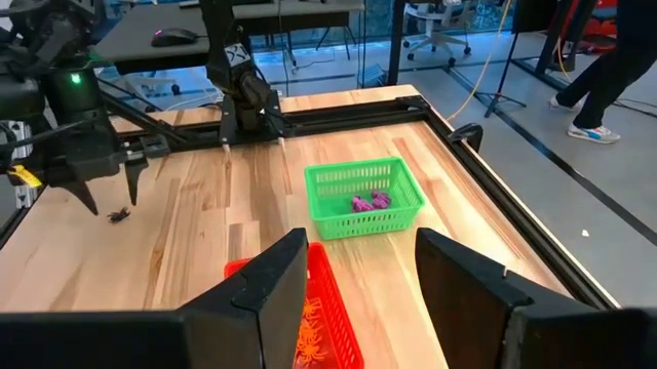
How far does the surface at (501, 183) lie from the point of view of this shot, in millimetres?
535 millimetres.

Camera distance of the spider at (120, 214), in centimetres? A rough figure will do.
51 centimetres.

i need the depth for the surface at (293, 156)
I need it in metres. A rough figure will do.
0.63 metres.

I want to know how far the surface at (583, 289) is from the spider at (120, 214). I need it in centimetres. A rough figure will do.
64 centimetres.

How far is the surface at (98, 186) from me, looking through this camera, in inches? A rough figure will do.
23 inches.

